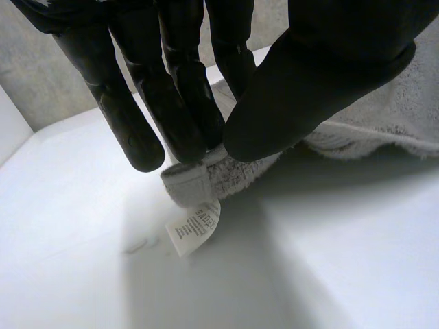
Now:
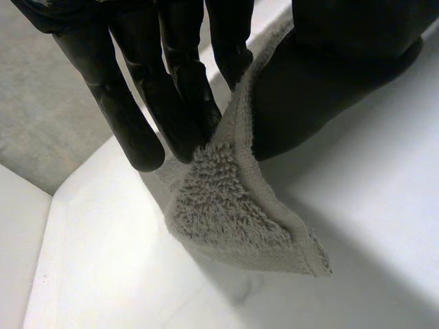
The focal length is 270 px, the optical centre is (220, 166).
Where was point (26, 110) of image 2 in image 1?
[44, 45]
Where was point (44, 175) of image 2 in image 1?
[36, 110]
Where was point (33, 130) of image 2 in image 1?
[42, 66]
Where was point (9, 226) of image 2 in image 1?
out of view
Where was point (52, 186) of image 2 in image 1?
[38, 124]
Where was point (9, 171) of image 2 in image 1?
[4, 94]
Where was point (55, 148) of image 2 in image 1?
[57, 90]
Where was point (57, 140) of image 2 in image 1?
[62, 84]
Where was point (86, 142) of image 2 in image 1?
[87, 96]
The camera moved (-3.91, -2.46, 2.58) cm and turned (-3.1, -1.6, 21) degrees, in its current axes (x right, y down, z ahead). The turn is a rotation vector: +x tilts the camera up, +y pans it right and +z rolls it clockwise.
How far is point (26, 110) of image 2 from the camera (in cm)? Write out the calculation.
Same point in image 1: (44, 45)
Lens distortion: small
With the camera's turn undone = (44, 45) rotated by (3.1, 1.6, -21) degrees = (17, 101)
Parallax in x = 17 - 26 = -9 px, too small to triangulate
Depth ~ 56.5 cm
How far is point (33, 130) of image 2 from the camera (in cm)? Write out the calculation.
Same point in image 1: (42, 66)
Lens distortion: small
With the camera's turn undone = (42, 66) rotated by (3.1, 1.6, -21) degrees = (24, 121)
Parallax in x = 24 - 33 = -9 px, too small to triangulate
Depth ~ 58.3 cm
